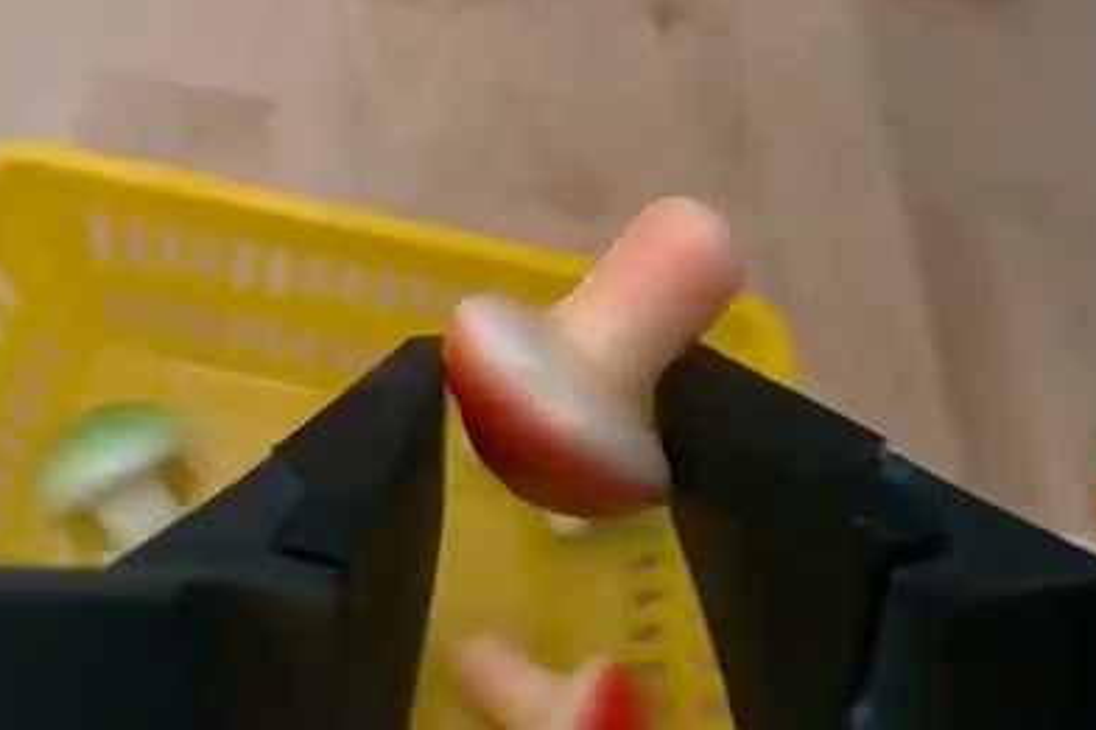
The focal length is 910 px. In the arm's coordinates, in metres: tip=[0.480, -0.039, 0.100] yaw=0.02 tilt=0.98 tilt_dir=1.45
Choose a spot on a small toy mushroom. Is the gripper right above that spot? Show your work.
Small toy mushroom: at (574, 362)
Where the gripper would land: (552, 393)
Offset right in the image ≈ -0.002 m
Offset up in the image ≈ -0.003 m
Image right, in the arm's axes = (cos(yaw), sin(yaw)) = (cos(0.02), sin(0.02)) = (1.000, 0.020)
Image up, in the arm's axes = (-sin(yaw), cos(yaw)) = (-0.020, 1.000)
Move = offset right * image right + offset up * image up = -0.002 * (1.000, 0.020) + (-0.003) * (-0.020, 1.000) = (-0.002, -0.003) m
Target = tip + move = (0.480, -0.039) + (-0.002, -0.003) = (0.478, -0.042) m
Length of the move = sqrt((-0.002)^2 + (-0.003)^2) = 0.004 m
Lined up (within 0.02 m)? 0.004 < 0.02, so yes
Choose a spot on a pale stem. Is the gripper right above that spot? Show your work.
Pale stem: at (652, 272)
Where the gripper would land: (552, 393)
Offset right in the image ≈ 0.007 m
Offset up in the image ≈ 0.007 m
Image right, in the arm's axes = (cos(yaw), sin(yaw)) = (cos(0.02), sin(0.02)) = (1.000, 0.020)
Image up, in the arm's axes = (-sin(yaw), cos(yaw)) = (-0.020, 1.000)
Move = offset right * image right + offset up * image up = 0.007 * (1.000, 0.020) + 0.007 * (-0.020, 1.000) = (0.007, 0.007) m
Target = tip + move = (0.480, -0.039) + (0.007, 0.007) = (0.487, -0.032) m
Length of the move = sqrt(0.007^2 + 0.007^2) = 0.010 m
Lined up (within 0.02 m)? 0.010 < 0.02, so yes
